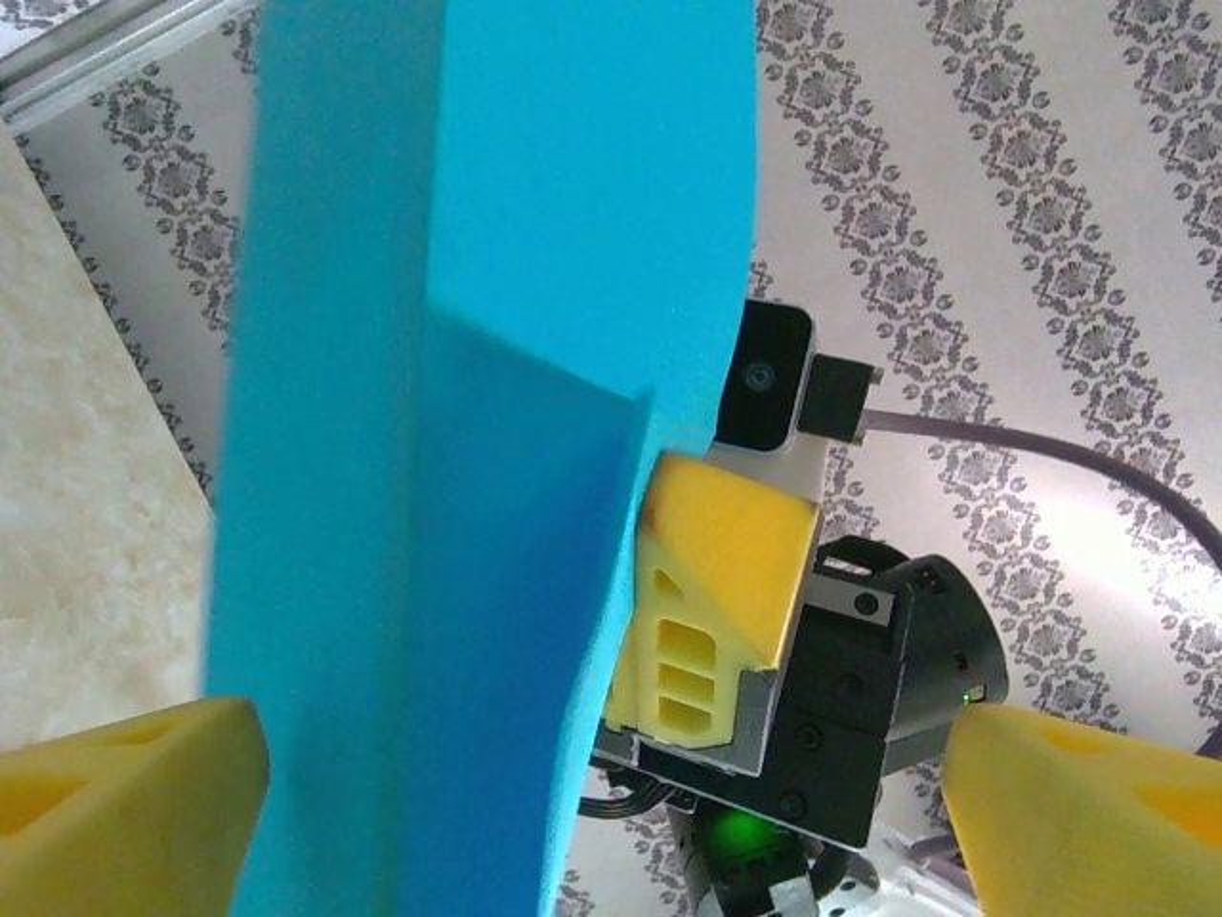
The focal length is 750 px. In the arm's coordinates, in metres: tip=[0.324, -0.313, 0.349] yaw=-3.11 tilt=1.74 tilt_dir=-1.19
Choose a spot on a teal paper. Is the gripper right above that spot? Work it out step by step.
Teal paper: at (499, 224)
Spot straight below the gripper: (485, 796)
Offset right in the picture ≈ -0.062 m
Offset up in the picture ≈ 0.002 m
Picture right, in the arm's axes = (cos(yaw), sin(yaw)) = (cos(-3.11), sin(-3.11)) = (-1.000, -0.032)
Picture up, in the arm's axes = (-sin(yaw), cos(yaw)) = (0.032, -1.000)
Move = offset right * picture right + offset up * picture up = -0.062 * (-1.000, -0.032) + 0.002 * (0.032, -1.000) = (0.062, 0.000) m
Target = tip + move = (0.324, -0.313) + (0.062, 0.000) = (0.386, -0.313) m
Length of the move = sqrt(0.062^2 + 0.000^2) = 0.062 m
Lined up (within 0.02 m)? 0.062 >= 0.02, so no
